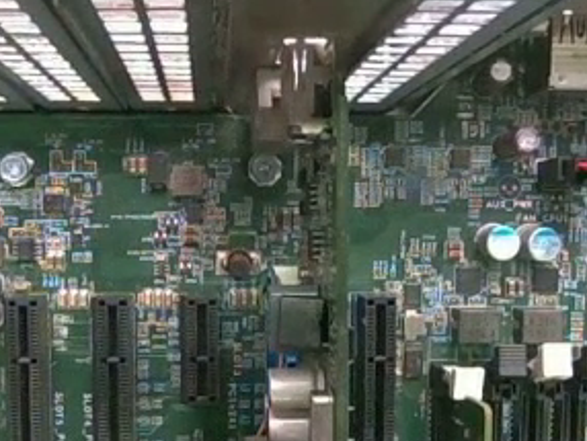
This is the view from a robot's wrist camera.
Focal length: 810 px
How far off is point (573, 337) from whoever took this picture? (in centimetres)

20.1 cm

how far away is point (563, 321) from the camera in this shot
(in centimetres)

19.6 cm

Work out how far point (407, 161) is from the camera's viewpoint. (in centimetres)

19.7 cm

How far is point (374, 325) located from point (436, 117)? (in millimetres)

52 mm

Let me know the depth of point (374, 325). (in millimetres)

188 mm

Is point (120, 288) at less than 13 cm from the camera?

no

